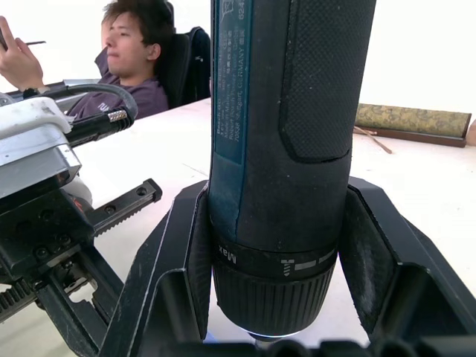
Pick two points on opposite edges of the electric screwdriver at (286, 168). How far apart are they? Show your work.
Physical size ≈ 3.4 cm
Endpoints: (211, 167), (348, 170)
Size in the image = sqrt((348 - 211)^2 + (170 - 167)^2) = 137 px
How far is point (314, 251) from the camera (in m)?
0.073
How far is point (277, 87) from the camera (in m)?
0.060
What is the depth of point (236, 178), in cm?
6.8
